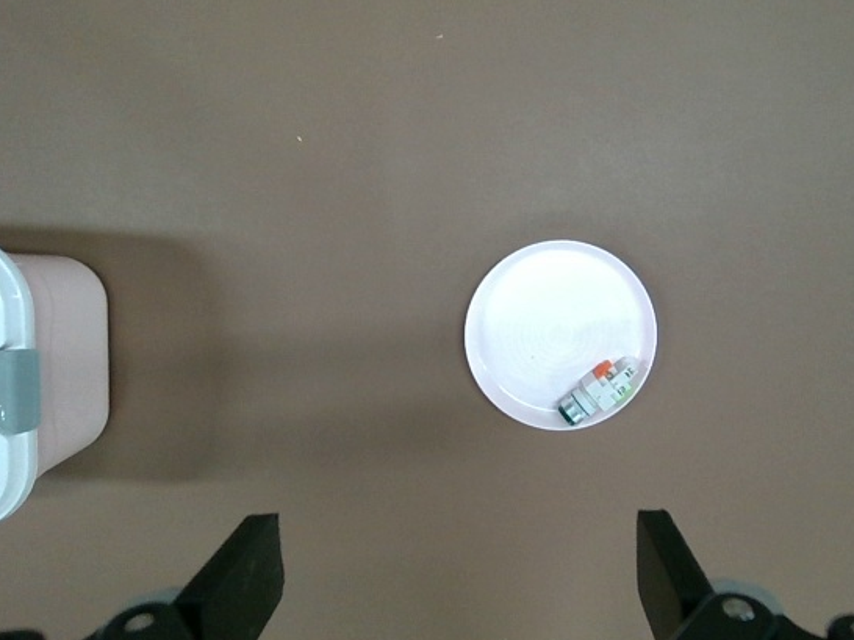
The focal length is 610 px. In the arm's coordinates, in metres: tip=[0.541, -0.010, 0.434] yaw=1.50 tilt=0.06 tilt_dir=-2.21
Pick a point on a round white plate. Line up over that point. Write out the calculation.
Round white plate: at (560, 307)
Going straight down, the gripper lands at: (505, 326)
Gap right in the image ≈ 0.055 m
Gap up in the image ≈ 0.018 m
Image right, in the arm's axes = (cos(yaw), sin(yaw)) = (cos(1.50), sin(1.50)) = (0.071, 0.997)
Image up, in the arm's axes = (-sin(yaw), cos(yaw)) = (-0.997, 0.071)
Move = gap right · image right + gap up · image up = 0.055 · (0.071, 0.997) + 0.018 · (-0.997, 0.071) = (-0.014, 0.056) m
Target = tip + move = (0.541, -0.010) + (-0.014, 0.056) = (0.527, 0.046) m
Distance to move = √((-0.014)² + 0.056²) = 0.058 m
Lined up to begin with (within 0.02 m)? 0.058 ≥ 0.02, so no
